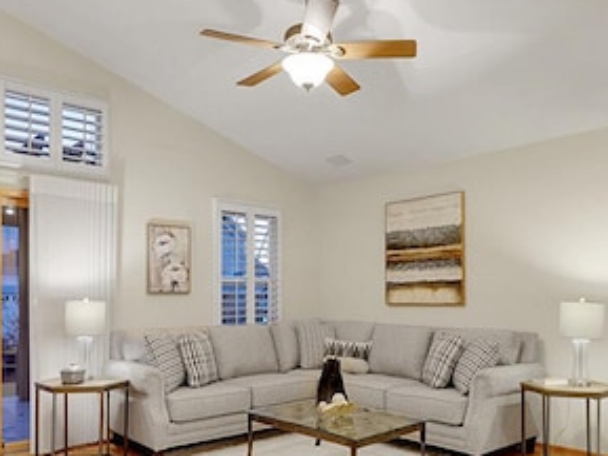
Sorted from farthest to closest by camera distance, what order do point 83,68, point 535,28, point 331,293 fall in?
point 331,293 > point 83,68 > point 535,28

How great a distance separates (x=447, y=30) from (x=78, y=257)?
3.30 meters

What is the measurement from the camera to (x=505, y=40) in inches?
155

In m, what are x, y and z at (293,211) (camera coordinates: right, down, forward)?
(-0.10, -0.17, 6.80)

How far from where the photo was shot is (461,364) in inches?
186

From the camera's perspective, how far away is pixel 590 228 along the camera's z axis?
4.62 metres

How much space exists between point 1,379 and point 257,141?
3088 millimetres

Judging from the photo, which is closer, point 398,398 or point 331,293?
point 398,398

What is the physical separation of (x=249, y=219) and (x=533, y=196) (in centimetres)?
280

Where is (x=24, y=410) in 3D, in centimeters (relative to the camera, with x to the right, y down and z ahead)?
(-223, 148, 497)

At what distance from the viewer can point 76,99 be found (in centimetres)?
533

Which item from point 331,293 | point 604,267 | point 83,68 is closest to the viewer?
point 604,267

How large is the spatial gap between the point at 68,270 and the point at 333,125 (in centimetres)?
255

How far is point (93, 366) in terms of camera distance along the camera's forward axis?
510 centimetres

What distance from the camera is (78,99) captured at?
17.5ft

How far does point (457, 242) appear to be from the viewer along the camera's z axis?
5.51 meters

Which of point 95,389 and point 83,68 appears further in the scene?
point 83,68

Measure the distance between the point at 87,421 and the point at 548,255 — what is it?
3922 mm

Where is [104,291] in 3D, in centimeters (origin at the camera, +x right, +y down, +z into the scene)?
(-165, 54, 520)

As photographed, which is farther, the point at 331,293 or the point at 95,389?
the point at 331,293

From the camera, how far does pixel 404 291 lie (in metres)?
5.95

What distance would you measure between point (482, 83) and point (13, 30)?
3633mm

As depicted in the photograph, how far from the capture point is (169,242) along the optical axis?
5769mm
